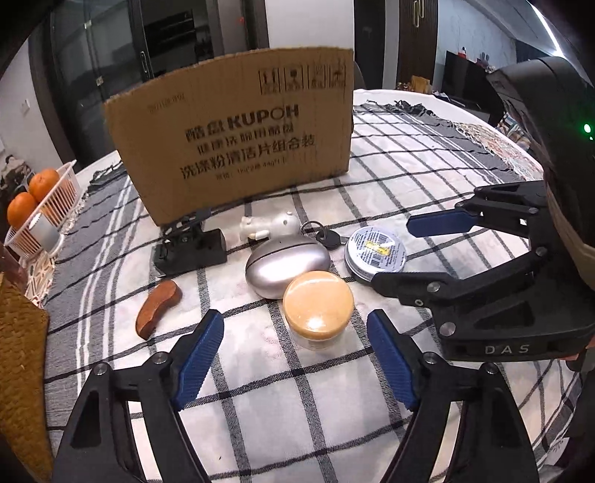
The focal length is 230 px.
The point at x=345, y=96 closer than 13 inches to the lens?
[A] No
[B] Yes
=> B
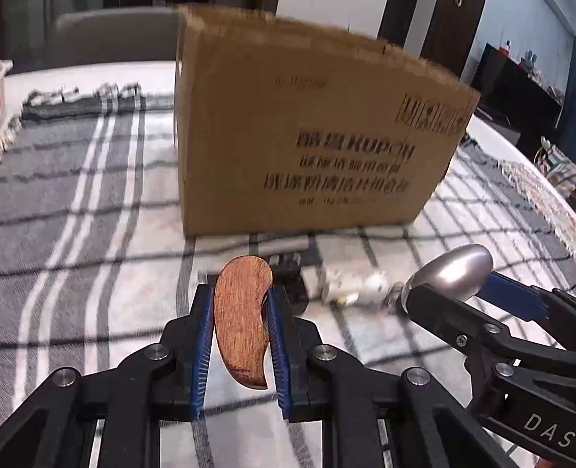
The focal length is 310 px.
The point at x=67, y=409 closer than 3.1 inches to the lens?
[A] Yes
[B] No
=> A
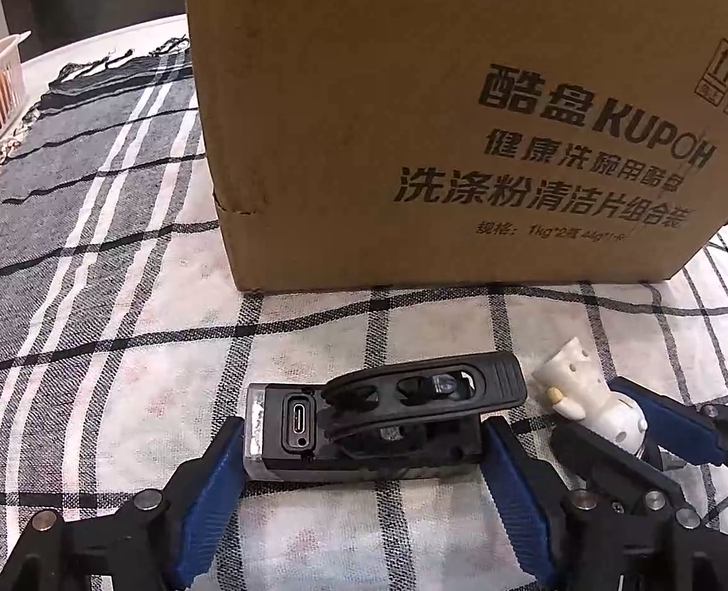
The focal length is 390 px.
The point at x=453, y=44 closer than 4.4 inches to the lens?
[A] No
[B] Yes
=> B
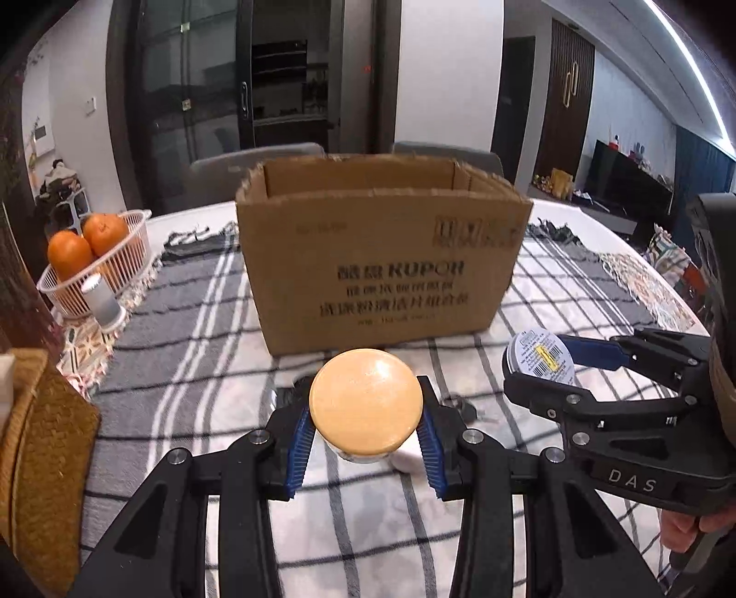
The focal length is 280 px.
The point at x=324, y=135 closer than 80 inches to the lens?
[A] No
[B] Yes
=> A
